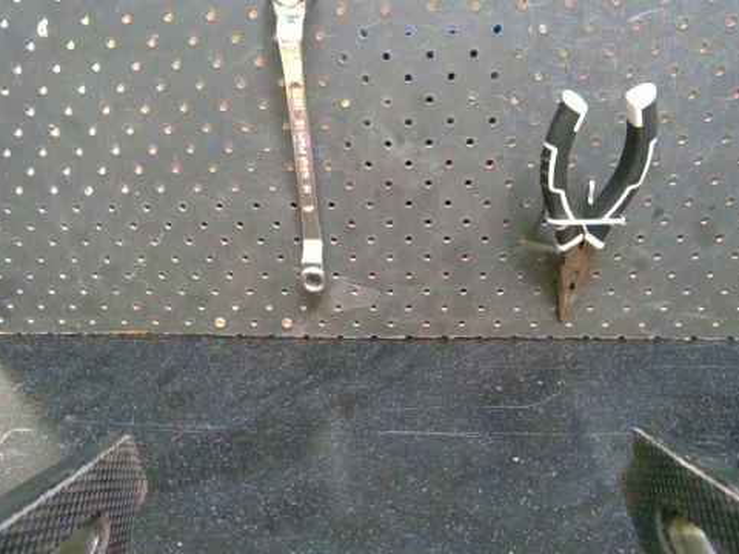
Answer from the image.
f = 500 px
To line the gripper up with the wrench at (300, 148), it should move 6.0 cm to the left and 0.6 cm up.
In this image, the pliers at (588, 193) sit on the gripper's right.
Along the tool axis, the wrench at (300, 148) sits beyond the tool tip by 24.7 cm.
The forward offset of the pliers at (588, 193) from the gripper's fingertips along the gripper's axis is 25.0 cm.
